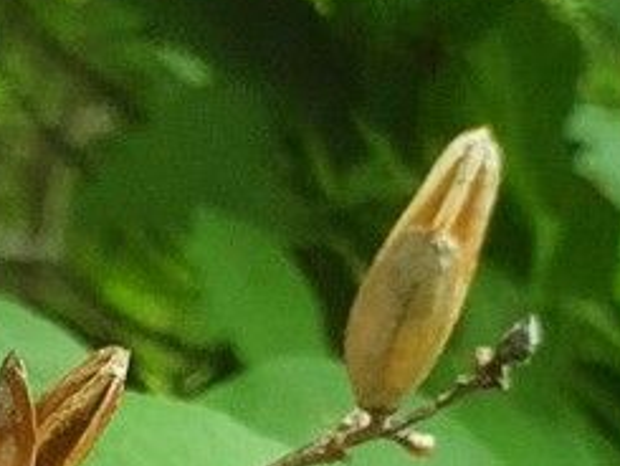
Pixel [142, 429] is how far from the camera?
Its depth is about 19 cm.
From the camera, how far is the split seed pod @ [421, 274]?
16 cm, roughly.
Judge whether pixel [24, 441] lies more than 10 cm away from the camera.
Yes
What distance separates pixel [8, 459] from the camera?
Estimated at 15 cm.
